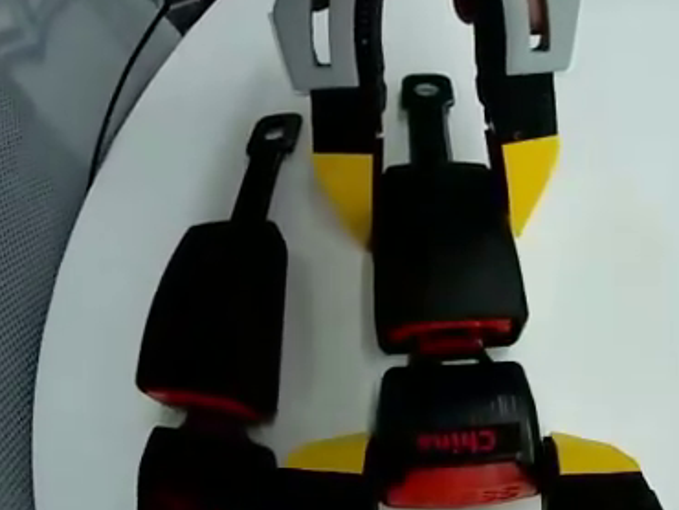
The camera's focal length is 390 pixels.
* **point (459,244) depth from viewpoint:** 5.2 inches
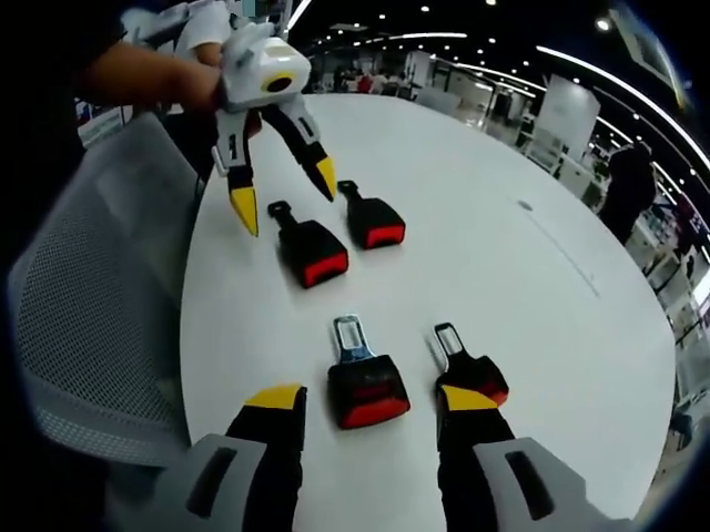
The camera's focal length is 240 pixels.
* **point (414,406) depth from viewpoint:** 6.5 inches
